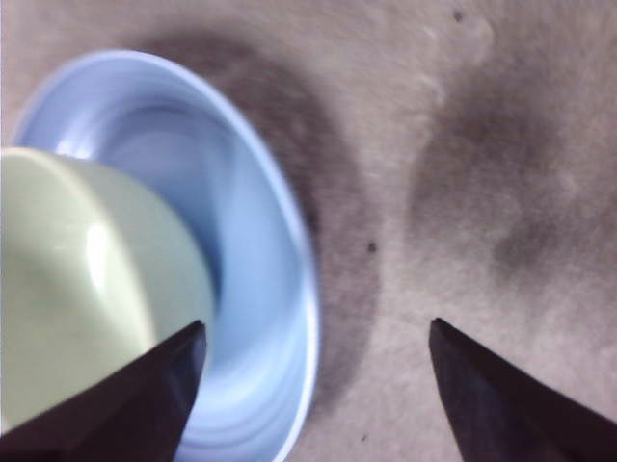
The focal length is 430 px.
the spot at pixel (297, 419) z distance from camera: 17.5 centimeters.
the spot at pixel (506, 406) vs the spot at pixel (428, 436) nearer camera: The spot at pixel (506, 406).
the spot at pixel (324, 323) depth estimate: 17.6 centimeters.
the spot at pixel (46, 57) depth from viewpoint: 23.7 centimeters.
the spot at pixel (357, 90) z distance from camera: 15.4 centimeters.
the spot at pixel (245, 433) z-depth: 20.0 centimeters.
